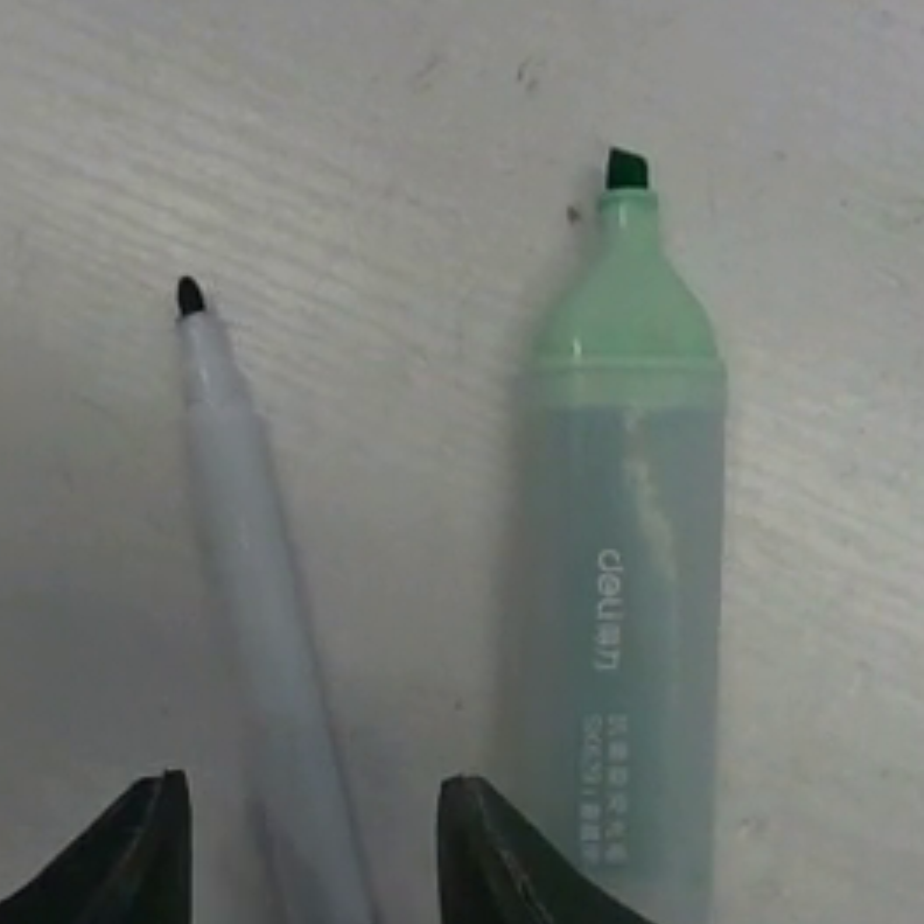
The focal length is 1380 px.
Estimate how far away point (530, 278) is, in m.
0.17
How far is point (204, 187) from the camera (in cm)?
17.4
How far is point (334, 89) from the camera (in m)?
0.17
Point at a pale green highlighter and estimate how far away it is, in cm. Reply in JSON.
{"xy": [617, 624], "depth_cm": 15.7}
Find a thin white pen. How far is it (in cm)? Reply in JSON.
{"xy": [306, 813], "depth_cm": 17.3}
